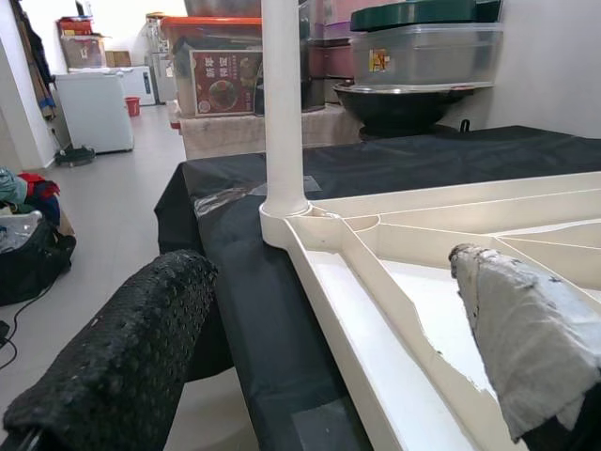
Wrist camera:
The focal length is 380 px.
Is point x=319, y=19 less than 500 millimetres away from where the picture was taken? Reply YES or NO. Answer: NO
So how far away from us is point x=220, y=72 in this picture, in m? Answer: 1.110 metres or so.
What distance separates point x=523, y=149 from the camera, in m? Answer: Estimated at 0.705 metres.
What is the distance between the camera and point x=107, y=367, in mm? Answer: Its depth is about 62 millimetres.
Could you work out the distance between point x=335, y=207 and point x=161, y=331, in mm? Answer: Around 329 millimetres, point to point.
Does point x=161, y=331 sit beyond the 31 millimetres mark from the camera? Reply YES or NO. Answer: YES
